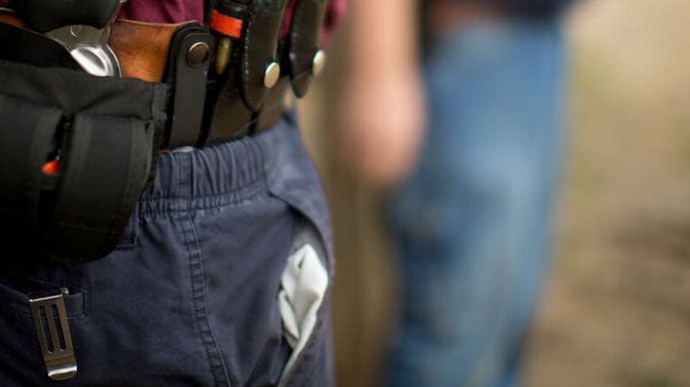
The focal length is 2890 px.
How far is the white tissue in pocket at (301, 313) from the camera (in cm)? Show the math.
Edge pixels: (323, 260), (286, 366)
Physical size ~ 6.7 cm
Size in the image = sqrt((323 - 286)**2 + (366 - 260)**2) = 112 px
Distance from the camera = focal length * physical size / size in the image = 2890 * 6.7 / 112 = 172.9 cm
